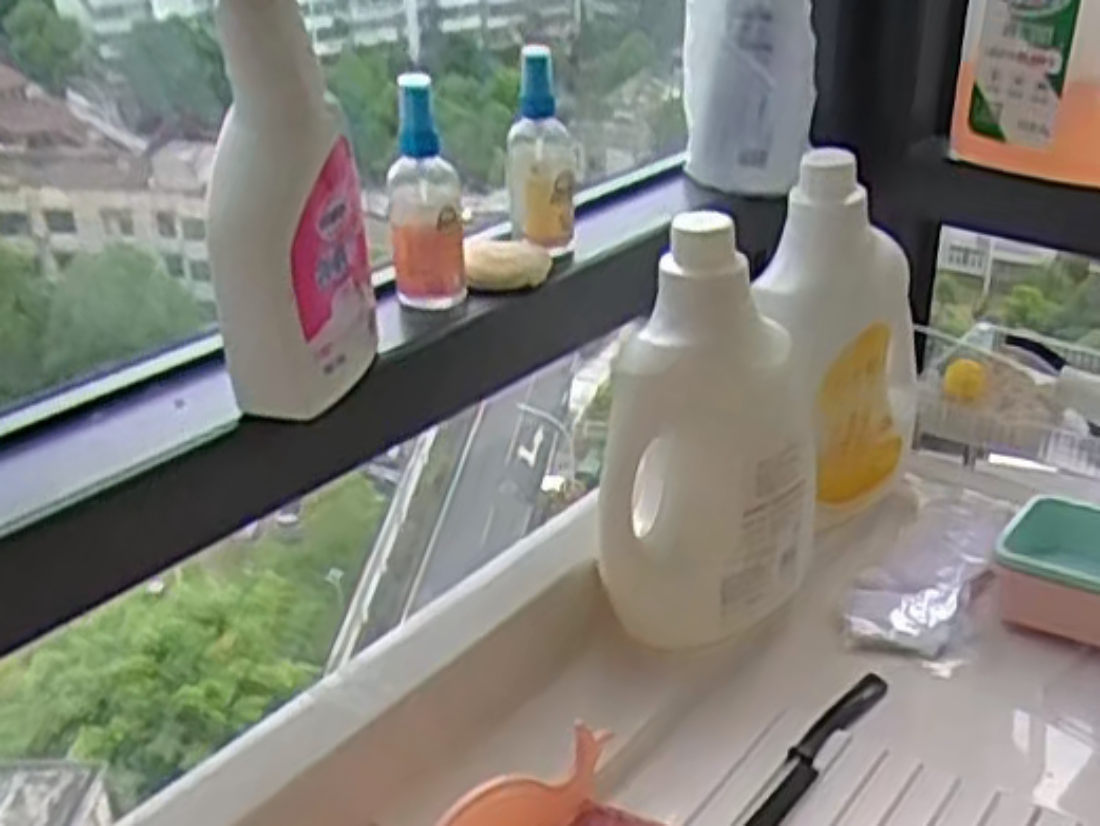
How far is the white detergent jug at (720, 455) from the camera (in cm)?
82.8
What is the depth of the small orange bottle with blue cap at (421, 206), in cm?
74.9
